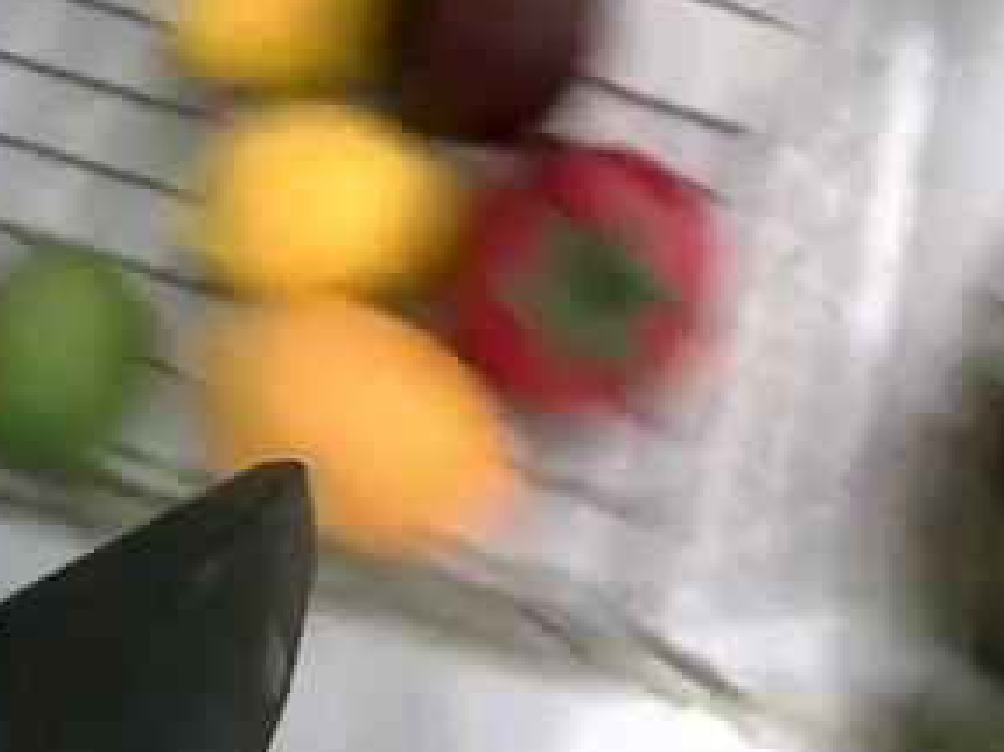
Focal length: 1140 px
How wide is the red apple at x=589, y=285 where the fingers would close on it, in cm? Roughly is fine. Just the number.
6
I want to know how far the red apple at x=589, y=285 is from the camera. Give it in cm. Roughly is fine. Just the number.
26
